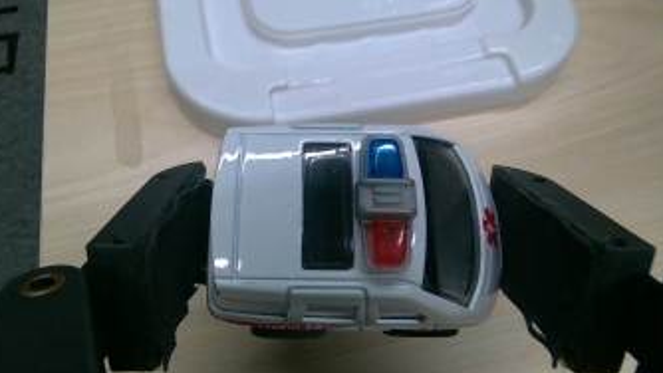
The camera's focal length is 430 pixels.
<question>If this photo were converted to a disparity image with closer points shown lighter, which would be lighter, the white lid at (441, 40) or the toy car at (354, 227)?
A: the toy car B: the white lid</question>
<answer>A: the toy car</answer>
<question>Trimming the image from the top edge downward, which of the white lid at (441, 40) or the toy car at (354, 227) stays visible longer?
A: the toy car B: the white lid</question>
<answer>A: the toy car</answer>
